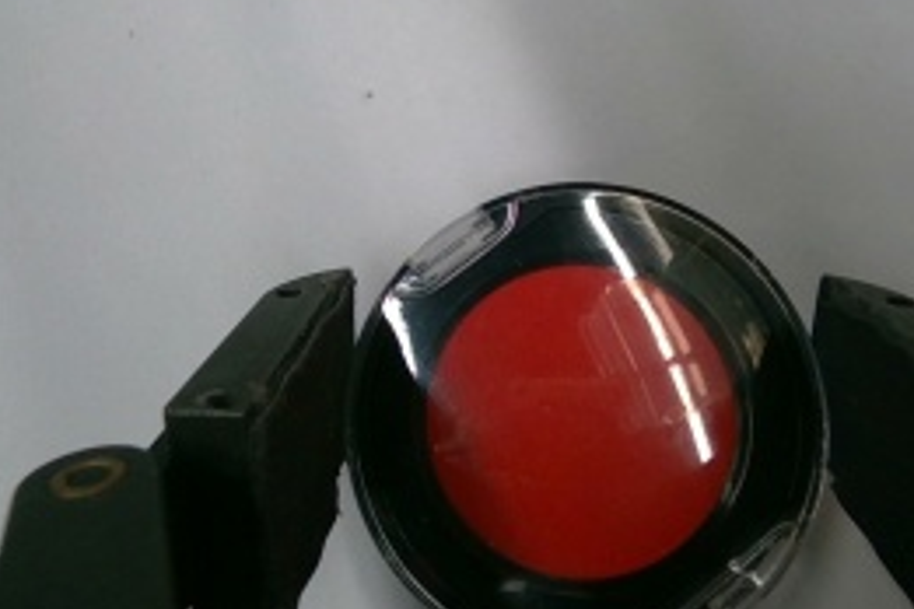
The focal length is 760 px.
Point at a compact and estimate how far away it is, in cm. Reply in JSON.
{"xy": [586, 428], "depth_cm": 7.9}
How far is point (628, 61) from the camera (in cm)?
12.7
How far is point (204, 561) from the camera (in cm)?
6.5
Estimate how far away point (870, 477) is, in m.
0.083
